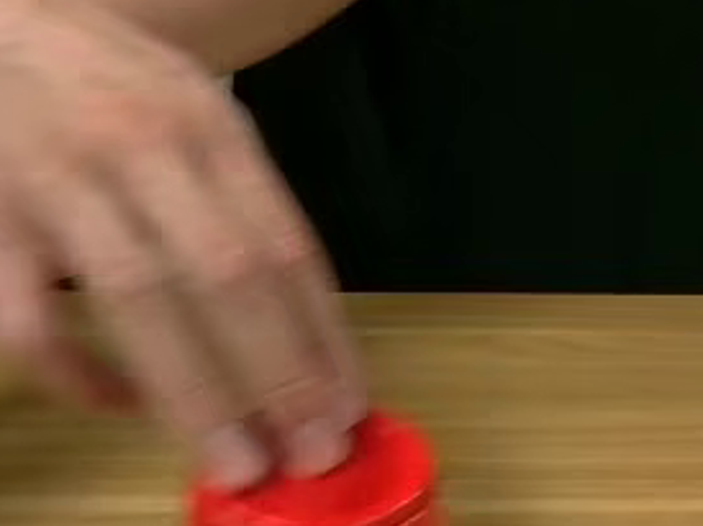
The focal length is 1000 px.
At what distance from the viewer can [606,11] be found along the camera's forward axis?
0.728 m

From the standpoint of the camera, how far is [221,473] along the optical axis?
9.98 inches

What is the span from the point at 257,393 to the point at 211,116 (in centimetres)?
8.0

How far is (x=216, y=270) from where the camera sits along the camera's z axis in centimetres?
25.5

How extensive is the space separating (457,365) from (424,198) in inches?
9.84

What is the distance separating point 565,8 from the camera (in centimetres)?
72.8

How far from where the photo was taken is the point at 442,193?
775 mm

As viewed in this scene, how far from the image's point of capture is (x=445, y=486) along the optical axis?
0.443 m

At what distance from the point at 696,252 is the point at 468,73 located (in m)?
0.237

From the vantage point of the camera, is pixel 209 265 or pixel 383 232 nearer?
pixel 209 265

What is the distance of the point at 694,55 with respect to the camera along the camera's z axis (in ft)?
2.415

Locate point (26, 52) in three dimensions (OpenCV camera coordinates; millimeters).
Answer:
(-94, -61, 295)

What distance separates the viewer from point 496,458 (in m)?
0.463

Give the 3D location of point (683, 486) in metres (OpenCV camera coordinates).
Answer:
(0.150, 0.101, 0.439)

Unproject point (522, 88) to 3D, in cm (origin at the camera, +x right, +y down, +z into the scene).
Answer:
(12.8, -13.0, 74.8)

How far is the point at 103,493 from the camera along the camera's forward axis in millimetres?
441

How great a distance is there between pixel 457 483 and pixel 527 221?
0.375m

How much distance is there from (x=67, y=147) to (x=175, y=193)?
35mm

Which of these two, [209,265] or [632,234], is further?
[632,234]

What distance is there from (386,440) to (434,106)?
51.3 cm
